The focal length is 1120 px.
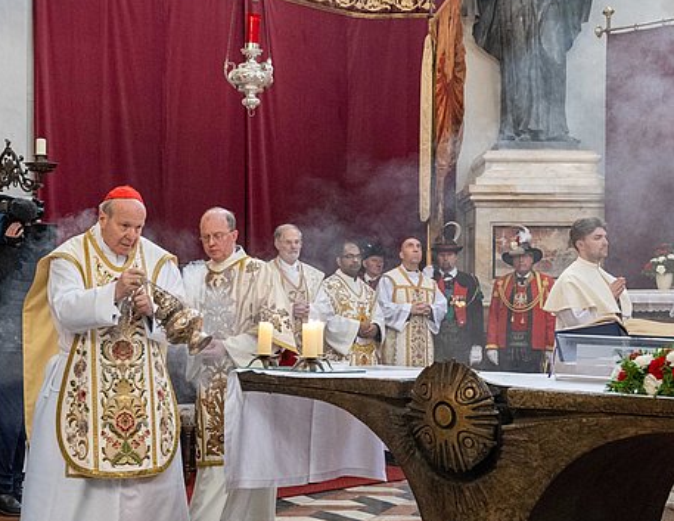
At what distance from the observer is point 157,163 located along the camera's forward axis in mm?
9136

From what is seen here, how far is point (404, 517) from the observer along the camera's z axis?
6.38 m

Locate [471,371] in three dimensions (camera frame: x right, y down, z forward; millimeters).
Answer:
(406, 336, 3403)

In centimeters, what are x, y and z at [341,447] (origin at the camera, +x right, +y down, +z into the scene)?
(2, 81, 482)

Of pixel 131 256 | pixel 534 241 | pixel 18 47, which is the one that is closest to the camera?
pixel 131 256

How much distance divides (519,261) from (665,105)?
2.26 meters

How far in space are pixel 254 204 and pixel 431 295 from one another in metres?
1.90

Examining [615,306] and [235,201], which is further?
[235,201]

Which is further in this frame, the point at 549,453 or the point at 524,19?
the point at 524,19

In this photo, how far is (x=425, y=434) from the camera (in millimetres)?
3540

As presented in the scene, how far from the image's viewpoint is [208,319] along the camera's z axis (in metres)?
5.44

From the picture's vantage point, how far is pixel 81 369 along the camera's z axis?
4337 millimetres

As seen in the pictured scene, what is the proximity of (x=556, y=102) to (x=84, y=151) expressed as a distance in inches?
175

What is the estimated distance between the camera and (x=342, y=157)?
35.0 feet

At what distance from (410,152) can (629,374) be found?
7.75m

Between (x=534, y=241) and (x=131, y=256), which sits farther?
(x=534, y=241)

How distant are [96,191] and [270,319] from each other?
12.6 ft

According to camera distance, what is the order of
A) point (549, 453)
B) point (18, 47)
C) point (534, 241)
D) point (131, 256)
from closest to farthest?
point (549, 453) < point (131, 256) < point (18, 47) < point (534, 241)

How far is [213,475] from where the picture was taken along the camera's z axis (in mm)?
5144

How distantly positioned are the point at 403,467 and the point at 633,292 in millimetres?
5796

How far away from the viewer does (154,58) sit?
30.1ft

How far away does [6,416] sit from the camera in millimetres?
6249

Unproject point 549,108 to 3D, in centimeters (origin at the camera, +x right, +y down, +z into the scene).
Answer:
(195, -139, 1045)
